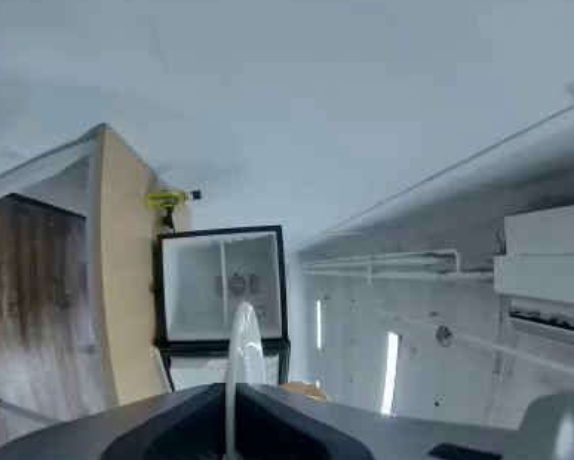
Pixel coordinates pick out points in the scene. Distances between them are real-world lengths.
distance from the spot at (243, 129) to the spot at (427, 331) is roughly 10.4 feet
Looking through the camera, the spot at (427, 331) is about 8.6 feet away.
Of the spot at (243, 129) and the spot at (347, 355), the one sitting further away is the spot at (347, 355).
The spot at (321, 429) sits 0.2 feet from the camera.
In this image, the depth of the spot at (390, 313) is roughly 11.5 feet.
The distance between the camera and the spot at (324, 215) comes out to 6.5 feet.
